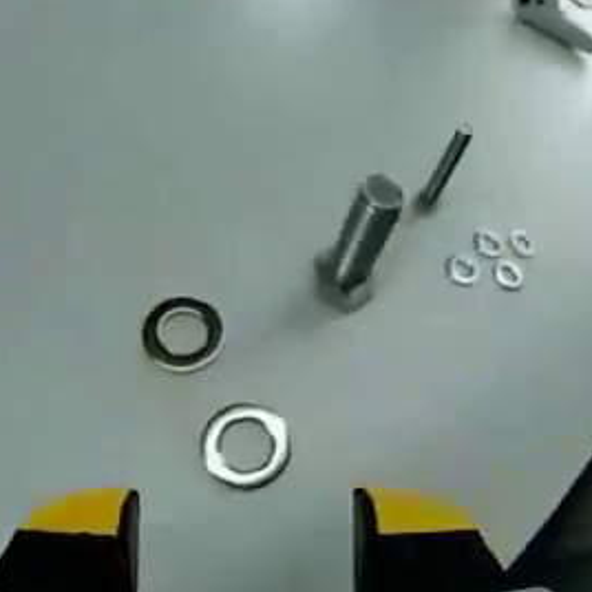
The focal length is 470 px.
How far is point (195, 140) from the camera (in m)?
0.28
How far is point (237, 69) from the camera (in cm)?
32.3
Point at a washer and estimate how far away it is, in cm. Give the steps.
Position in the image: (239, 414)
Endpoints: (202, 447), (288, 447)
Apparent size = 288 − 202 = 86 px
Real size ≈ 3.5 cm
Depth = focal length × real size / apparent size = 470 × 3.5 / 86 = 19.1 cm
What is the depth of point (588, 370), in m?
0.21
